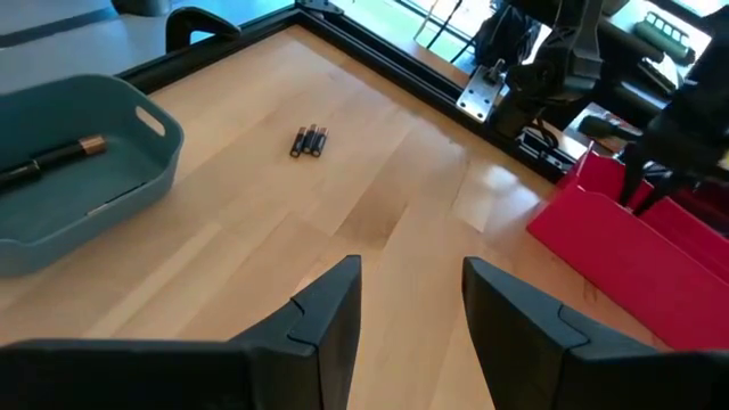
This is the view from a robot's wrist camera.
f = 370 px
If you stretched a string from pixel column 305, row 213 straight to pixel column 334, row 339, how long would it be?

about 29.0 centimetres

What's the distance from my viewpoint to pixel column 334, row 339?

about 7.1 centimetres

What's the camera's distance to pixel column 189, row 335?

about 25.5 centimetres

what is distance of pixel column 521, row 165 to the camera

about 55.1 centimetres

Give me the depth of pixel column 578, row 193.

about 39.3 centimetres

Between pixel column 578, row 193 and pixel column 664, row 210, what's the distance?

about 12.7 centimetres

